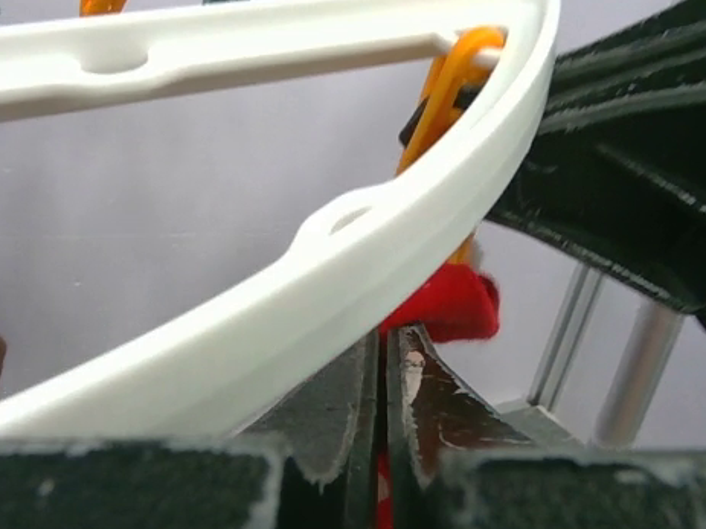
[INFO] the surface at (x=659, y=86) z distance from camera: 12.6 centimetres
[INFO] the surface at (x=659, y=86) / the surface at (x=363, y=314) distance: 7.8 centimetres
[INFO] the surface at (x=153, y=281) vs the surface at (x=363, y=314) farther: the surface at (x=153, y=281)
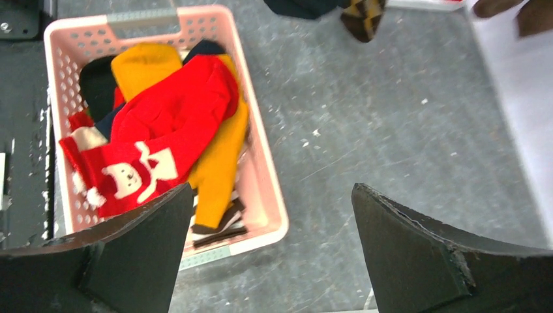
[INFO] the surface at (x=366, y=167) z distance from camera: 42.4 centimetres
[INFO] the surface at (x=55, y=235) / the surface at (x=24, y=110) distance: 16.8 centimetres
